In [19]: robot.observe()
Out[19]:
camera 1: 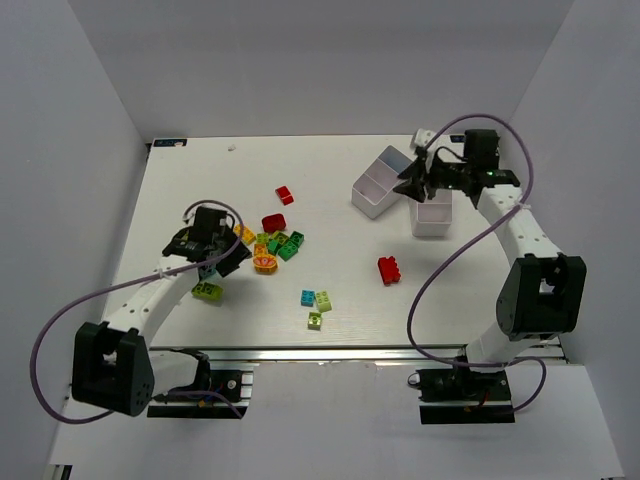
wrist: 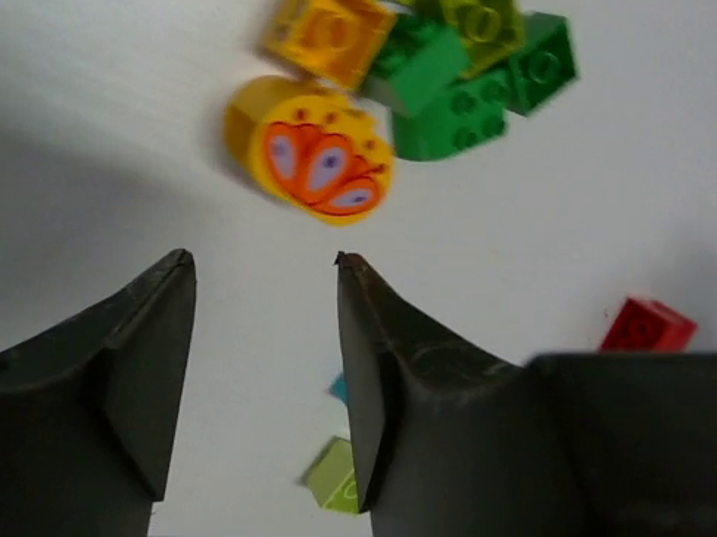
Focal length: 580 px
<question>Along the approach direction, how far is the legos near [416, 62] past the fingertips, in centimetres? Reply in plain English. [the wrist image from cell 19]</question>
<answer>Approx. 8.9 centimetres.</answer>
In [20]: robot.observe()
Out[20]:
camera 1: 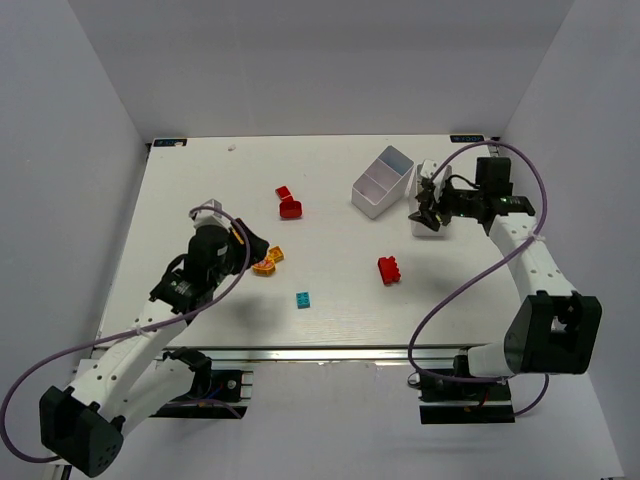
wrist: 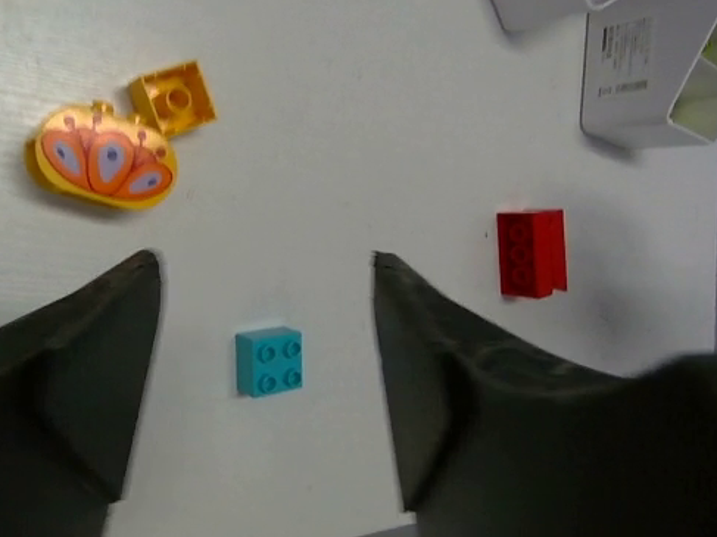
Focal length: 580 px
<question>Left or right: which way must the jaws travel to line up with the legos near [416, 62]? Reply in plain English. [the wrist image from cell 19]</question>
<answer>It's right for the legos near [416, 62].</answer>
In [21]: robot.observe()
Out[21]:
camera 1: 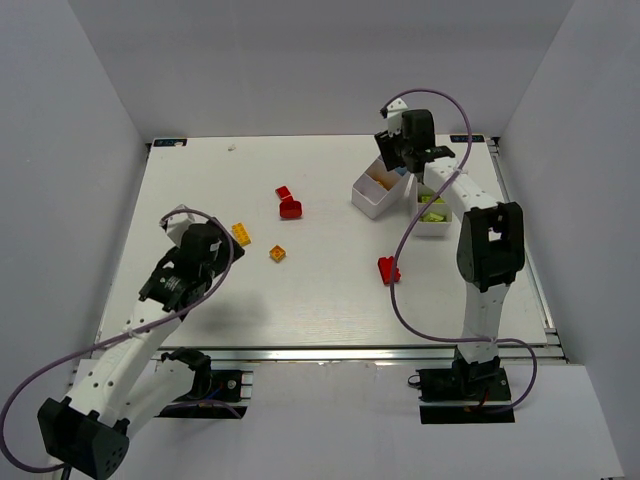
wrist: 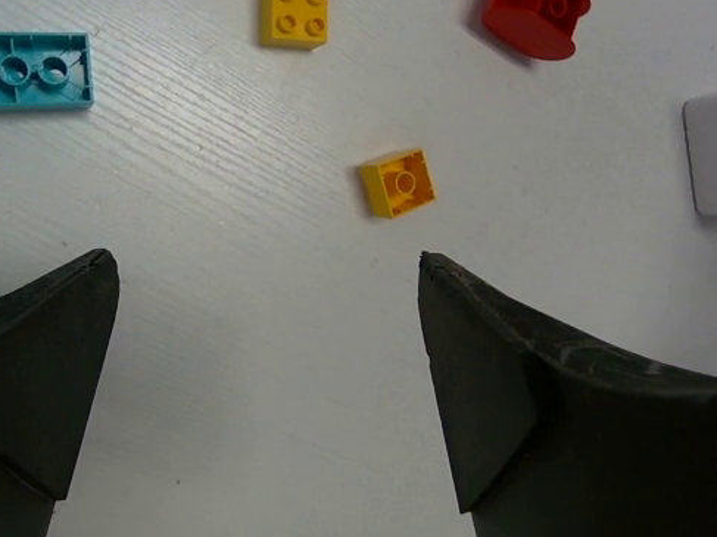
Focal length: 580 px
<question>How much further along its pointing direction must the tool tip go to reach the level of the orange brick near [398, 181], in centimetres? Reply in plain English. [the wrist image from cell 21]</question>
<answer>13.7 centimetres forward.</answer>
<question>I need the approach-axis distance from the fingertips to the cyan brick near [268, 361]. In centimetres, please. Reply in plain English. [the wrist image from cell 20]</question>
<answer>I'd say 4.6 centimetres.</answer>
